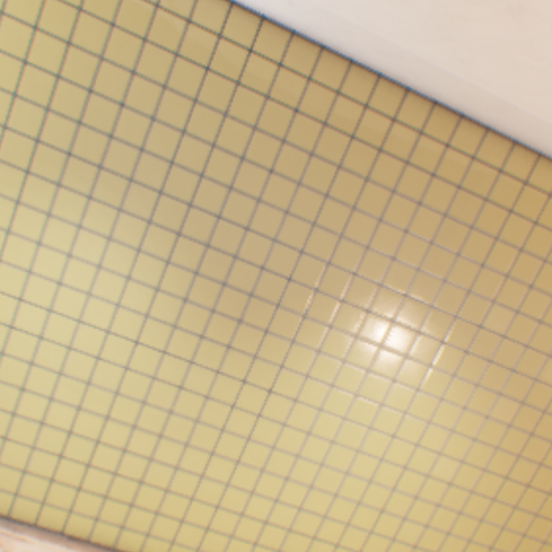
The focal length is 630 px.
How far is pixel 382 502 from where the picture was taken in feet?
17.9

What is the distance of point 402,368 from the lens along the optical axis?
5213 millimetres

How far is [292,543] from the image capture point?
17.8 ft

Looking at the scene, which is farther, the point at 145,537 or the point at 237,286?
the point at 145,537

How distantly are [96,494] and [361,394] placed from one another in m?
2.39

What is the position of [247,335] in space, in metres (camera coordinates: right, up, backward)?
(-0.23, -0.50, -5.00)

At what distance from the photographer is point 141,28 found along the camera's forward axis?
448 centimetres

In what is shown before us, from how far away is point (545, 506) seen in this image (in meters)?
5.65

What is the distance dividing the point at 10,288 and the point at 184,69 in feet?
6.77

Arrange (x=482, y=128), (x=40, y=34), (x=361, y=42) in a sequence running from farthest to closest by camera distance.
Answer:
(x=482, y=128)
(x=40, y=34)
(x=361, y=42)

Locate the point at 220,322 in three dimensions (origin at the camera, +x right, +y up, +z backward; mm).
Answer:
(-449, -387, -4949)

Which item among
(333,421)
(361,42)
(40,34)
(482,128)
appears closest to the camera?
(361,42)

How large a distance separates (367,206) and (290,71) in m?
1.13

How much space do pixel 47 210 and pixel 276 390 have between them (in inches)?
89.0

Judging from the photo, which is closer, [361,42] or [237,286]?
[361,42]

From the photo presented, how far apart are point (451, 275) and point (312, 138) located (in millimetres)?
1561

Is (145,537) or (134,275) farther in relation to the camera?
(145,537)

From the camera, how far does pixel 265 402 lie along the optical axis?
513cm

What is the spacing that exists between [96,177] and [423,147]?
8.01ft

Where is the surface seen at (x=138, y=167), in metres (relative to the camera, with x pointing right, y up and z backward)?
(-1.01, 0.77, -4.65)

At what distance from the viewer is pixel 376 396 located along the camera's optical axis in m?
5.23

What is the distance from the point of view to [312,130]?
475 cm

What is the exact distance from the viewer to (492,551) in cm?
569
